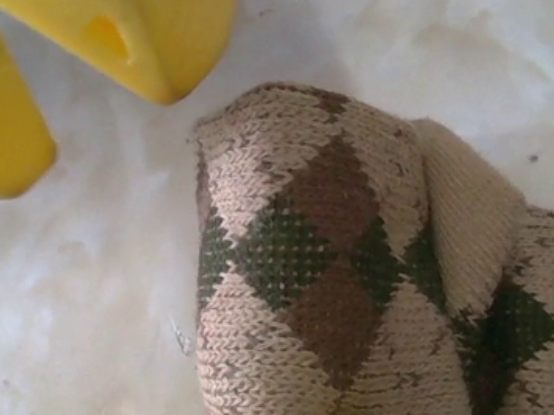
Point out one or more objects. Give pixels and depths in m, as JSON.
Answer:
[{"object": "brown-and-beige argyle fabric sock", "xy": [326, 275], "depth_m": 0.087}]

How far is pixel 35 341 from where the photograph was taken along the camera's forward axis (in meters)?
0.14

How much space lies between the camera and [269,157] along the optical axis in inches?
3.54

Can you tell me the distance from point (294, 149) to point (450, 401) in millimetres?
45

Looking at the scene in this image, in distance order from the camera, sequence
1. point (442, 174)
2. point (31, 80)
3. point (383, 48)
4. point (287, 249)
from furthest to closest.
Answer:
point (31, 80)
point (383, 48)
point (442, 174)
point (287, 249)

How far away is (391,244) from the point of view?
0.306 feet

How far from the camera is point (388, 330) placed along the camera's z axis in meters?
0.09

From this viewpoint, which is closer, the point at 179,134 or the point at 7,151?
the point at 7,151

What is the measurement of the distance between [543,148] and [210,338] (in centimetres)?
8.4

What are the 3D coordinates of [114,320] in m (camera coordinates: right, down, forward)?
(-0.037, 0.026, 0.140)

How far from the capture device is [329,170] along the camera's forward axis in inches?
3.56

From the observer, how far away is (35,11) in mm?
62

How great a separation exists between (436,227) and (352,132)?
0.02 metres

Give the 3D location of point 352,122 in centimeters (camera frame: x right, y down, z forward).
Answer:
(1.2, -1.3, 9.4)

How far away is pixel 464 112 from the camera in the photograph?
13.9 cm

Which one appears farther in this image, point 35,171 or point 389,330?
point 35,171

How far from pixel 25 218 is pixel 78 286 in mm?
29

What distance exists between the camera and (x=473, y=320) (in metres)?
0.10
